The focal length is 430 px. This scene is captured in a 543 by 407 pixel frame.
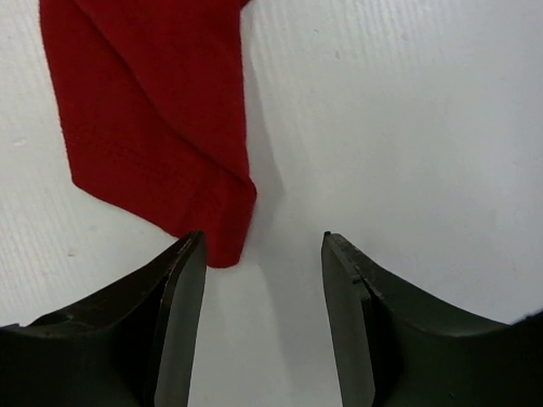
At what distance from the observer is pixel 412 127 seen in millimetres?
166

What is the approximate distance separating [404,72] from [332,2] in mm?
38

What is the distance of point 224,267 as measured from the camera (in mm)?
181

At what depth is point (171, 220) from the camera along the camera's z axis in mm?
180

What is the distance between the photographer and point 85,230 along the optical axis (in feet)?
0.609

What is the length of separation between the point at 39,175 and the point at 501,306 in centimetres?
20.4

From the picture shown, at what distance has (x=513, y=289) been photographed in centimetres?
17.9

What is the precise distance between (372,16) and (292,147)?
5.8cm

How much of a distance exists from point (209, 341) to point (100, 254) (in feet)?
0.205

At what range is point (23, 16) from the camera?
16.6 centimetres

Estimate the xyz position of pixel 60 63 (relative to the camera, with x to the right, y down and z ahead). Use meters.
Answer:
(-0.086, -0.057, 0.167)

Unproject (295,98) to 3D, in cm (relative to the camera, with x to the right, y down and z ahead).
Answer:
(1.0, -4.1, 16.7)

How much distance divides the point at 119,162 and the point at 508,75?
157 millimetres

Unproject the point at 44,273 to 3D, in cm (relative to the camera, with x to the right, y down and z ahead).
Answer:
(-10.3, 3.2, 19.2)

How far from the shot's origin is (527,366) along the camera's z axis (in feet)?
0.124

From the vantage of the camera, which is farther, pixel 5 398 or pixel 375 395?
pixel 375 395

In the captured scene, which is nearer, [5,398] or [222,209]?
[5,398]

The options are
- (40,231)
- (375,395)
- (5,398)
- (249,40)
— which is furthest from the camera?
(40,231)

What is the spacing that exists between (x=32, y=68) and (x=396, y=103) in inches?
5.85

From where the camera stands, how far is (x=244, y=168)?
0.166 metres

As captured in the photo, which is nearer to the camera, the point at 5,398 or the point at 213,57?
the point at 5,398

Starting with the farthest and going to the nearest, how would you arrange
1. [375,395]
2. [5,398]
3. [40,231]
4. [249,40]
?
1. [40,231]
2. [249,40]
3. [375,395]
4. [5,398]

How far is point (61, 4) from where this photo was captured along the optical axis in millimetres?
161
